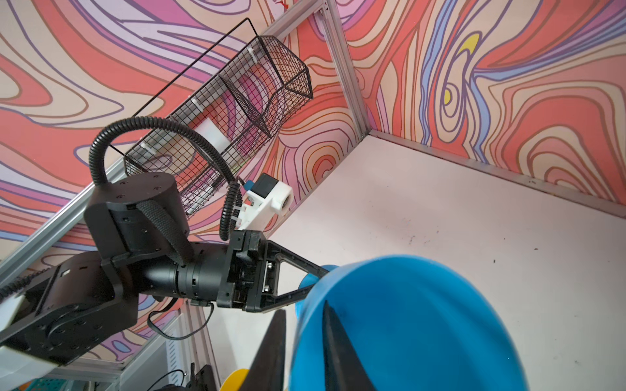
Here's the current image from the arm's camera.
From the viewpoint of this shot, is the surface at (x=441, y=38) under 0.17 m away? No
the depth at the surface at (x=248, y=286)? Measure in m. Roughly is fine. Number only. 0.22
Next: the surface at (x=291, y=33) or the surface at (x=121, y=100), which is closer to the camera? surface at (x=121, y=100)
